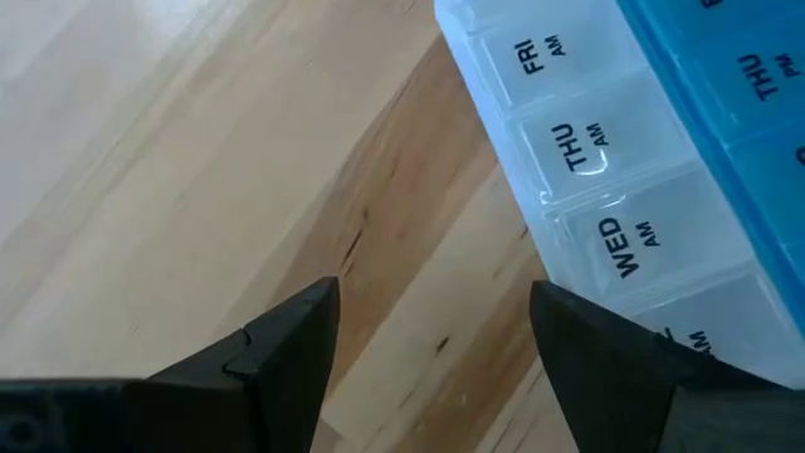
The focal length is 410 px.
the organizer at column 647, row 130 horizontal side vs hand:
Right.
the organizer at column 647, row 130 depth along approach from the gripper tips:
1.3 centimetres.
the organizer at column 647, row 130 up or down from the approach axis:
Up.
